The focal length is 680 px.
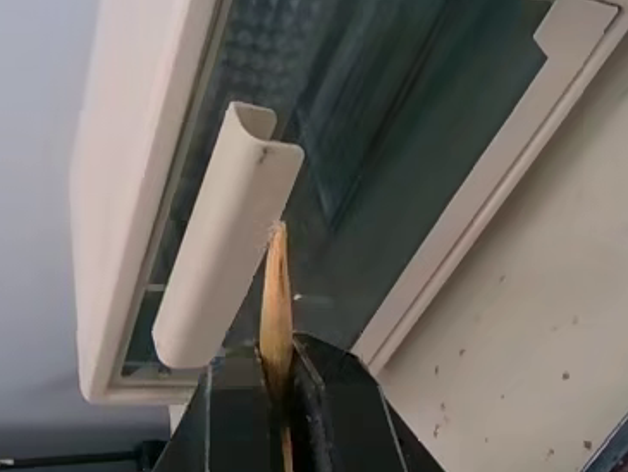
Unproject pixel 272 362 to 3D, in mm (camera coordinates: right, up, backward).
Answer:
(-5, -16, -84)

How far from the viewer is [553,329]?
319mm

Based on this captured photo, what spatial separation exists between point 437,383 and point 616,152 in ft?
0.52

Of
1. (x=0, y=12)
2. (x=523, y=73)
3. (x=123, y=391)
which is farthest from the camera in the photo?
(x=0, y=12)

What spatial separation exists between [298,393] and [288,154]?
16.0 cm

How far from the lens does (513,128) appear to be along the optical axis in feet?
1.00

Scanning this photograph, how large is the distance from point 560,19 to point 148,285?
0.20 metres

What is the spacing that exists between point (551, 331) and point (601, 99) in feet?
0.34

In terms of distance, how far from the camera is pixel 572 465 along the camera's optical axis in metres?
0.29

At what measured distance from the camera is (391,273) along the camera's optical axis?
14.10 inches

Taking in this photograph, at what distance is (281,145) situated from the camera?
0.758ft

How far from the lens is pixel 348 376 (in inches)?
3.08

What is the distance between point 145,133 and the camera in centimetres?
25.9

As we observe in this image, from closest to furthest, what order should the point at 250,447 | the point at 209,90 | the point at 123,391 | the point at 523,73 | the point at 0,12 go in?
the point at 250,447, the point at 209,90, the point at 523,73, the point at 123,391, the point at 0,12

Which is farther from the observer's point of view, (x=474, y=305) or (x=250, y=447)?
(x=474, y=305)

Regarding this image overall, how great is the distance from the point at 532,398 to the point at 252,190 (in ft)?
0.58

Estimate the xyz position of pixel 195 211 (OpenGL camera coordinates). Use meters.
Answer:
(-0.046, 0.010, -0.260)

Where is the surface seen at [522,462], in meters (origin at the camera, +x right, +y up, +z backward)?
(0.098, -0.107, -0.323)

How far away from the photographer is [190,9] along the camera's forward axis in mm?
232

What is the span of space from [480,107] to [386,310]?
122 mm

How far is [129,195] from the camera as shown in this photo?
27.7 cm

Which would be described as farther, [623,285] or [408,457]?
[623,285]
